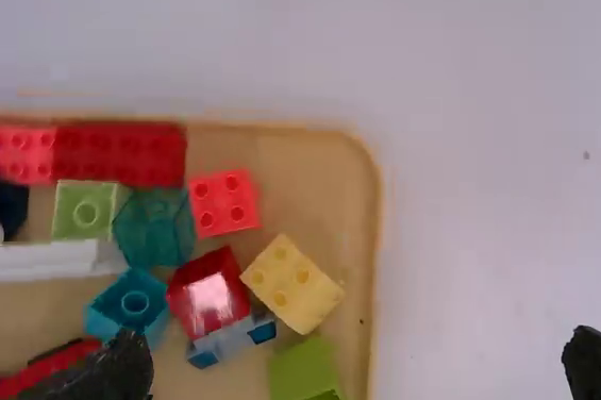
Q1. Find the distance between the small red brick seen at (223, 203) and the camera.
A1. About 22.0 cm.

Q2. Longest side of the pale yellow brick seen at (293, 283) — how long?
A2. About 5.0 cm.

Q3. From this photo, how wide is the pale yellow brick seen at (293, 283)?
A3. About 3.3 cm.

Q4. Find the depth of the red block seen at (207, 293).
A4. About 20.9 cm.

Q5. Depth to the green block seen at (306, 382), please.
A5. About 20.3 cm.

